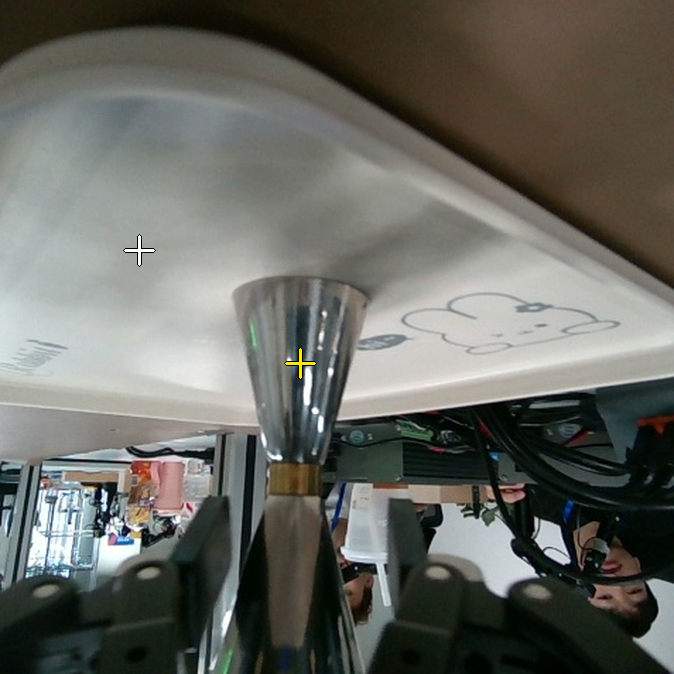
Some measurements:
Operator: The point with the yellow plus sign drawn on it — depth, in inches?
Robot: 6
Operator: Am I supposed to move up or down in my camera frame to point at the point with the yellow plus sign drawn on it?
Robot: up
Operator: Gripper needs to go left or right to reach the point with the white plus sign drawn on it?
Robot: left
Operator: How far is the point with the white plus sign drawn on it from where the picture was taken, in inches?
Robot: 5
